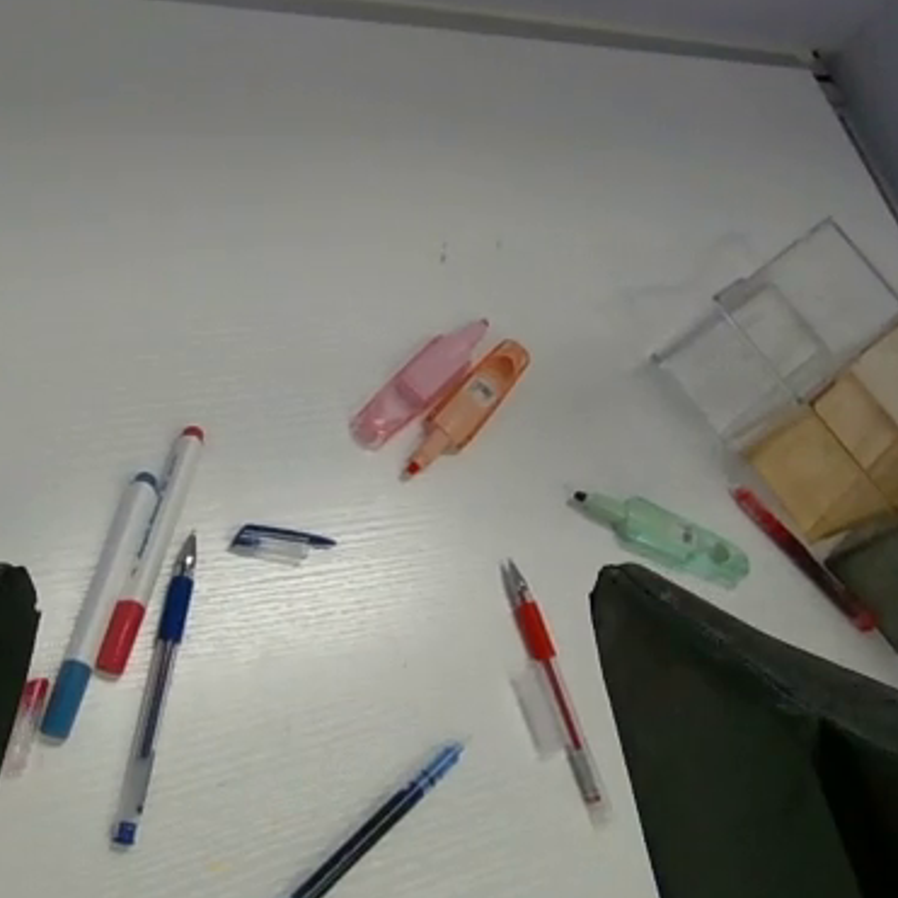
Query: If the blue pen @ 407,797 were exchanged with the blue-capped marker @ 129,526, would the blue pen @ 407,797 have to travel leftward in the camera's view?
Result: Yes
Query: To slide the blue pen @ 407,797 horizontally in the image until it touches the blue-capped marker @ 129,526, which way does the blue pen @ 407,797 move, left or right?
Result: Left
